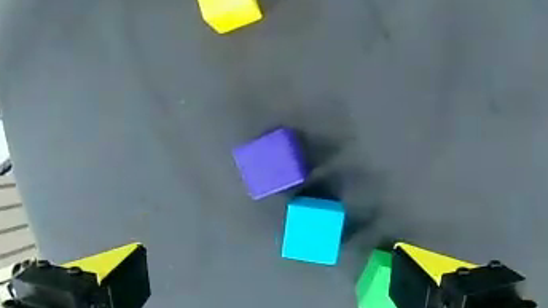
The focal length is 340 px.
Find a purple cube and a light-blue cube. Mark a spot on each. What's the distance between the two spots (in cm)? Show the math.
Purple cube: pixel (268, 161), depth ≈ 17.5 cm
Light-blue cube: pixel (314, 221), depth ≈ 17.1 cm
Gap in the image plane ≈ 3.9 cm
Depth gap = 17.5 − 17.1 = 0.4 cm
Distance = √(gap in the image plane² + depth gap²) = √(3.9² + 0.4²) = 3.9 cm
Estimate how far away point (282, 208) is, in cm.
20.4
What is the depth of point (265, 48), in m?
0.21
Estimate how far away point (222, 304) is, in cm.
20.9
